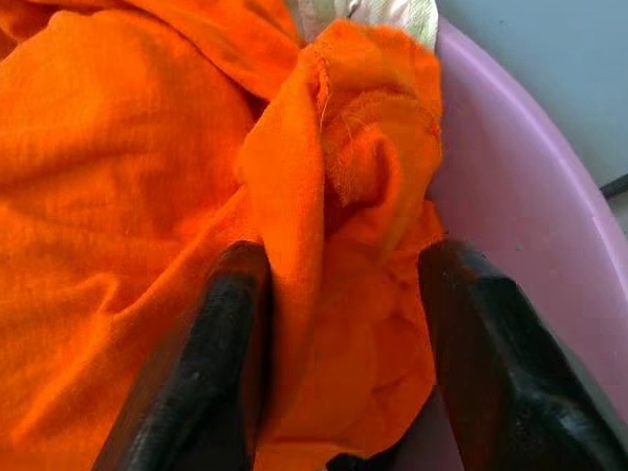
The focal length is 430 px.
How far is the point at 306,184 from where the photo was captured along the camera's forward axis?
0.279 feet

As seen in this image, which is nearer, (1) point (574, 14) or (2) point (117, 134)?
(2) point (117, 134)

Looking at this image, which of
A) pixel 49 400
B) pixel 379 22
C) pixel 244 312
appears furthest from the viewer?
pixel 379 22

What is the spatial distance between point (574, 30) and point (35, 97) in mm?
237

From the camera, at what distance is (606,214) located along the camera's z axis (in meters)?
0.179

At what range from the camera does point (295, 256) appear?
0.084 metres

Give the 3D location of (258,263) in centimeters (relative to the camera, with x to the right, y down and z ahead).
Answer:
(-1.1, 0.6, 8.5)

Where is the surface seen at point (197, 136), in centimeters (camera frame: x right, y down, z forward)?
(-3.2, -2.7, 11.7)

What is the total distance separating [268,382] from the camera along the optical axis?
0.284 feet

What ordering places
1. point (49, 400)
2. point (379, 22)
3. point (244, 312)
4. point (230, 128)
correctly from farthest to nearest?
point (379, 22) > point (230, 128) > point (49, 400) > point (244, 312)

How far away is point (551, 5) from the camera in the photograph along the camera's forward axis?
0.675 ft

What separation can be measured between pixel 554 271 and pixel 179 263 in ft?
0.551

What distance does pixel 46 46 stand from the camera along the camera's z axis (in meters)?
0.116

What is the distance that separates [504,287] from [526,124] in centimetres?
14.9

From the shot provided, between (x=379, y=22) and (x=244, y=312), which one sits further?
(x=379, y=22)

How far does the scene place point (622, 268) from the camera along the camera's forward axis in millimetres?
173

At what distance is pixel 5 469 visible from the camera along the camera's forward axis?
0.092 meters

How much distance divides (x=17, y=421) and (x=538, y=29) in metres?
0.260

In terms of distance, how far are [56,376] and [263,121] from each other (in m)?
0.075

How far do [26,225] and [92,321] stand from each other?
0.029 meters

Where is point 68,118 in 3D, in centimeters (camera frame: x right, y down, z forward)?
(-6.1, -2.9, 10.6)

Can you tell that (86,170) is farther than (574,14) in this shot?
No

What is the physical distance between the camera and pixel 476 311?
0.226ft
